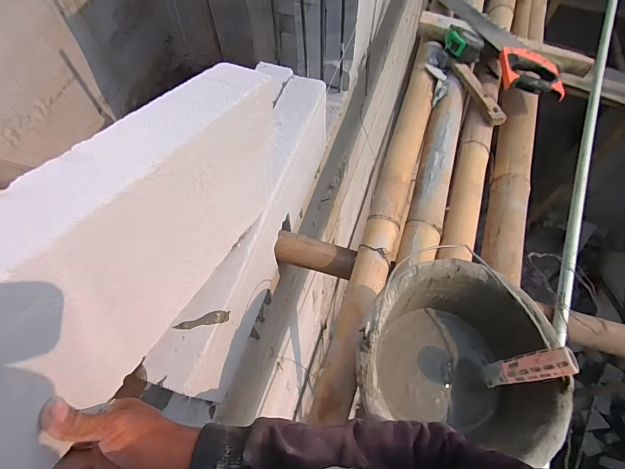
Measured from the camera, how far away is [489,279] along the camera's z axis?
0.467 meters

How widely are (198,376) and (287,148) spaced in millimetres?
389

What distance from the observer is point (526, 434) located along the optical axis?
1.314ft

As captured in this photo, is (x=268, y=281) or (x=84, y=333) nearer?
(x=84, y=333)

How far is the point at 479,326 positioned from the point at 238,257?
0.357m

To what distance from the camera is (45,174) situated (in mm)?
288

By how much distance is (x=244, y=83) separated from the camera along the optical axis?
1.450 ft

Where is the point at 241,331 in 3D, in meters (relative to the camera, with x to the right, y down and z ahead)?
(-0.123, 0.170, 0.634)

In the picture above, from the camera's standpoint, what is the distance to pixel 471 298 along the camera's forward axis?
50.0 cm

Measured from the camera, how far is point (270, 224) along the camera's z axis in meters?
0.628

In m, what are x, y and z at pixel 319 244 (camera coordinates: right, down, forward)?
(0.013, 0.020, 0.723)

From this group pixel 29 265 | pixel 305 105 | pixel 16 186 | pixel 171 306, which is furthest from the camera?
pixel 305 105

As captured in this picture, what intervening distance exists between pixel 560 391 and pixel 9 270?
1.746 feet

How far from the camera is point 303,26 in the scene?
2.836 ft

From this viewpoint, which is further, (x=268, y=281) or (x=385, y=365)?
(x=268, y=281)

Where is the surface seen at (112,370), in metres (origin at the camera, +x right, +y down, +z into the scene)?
(-0.191, 0.130, 0.349)

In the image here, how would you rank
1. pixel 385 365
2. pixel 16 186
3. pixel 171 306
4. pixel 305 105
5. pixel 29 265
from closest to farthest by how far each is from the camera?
pixel 29 265, pixel 16 186, pixel 171 306, pixel 385 365, pixel 305 105

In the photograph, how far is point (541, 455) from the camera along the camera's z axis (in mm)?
377

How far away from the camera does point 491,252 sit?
67.4cm

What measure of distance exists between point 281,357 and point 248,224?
63.5cm

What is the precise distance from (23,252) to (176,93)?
23.8 cm

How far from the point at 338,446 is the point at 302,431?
0.035m

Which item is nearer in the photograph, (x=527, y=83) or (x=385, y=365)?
(x=385, y=365)
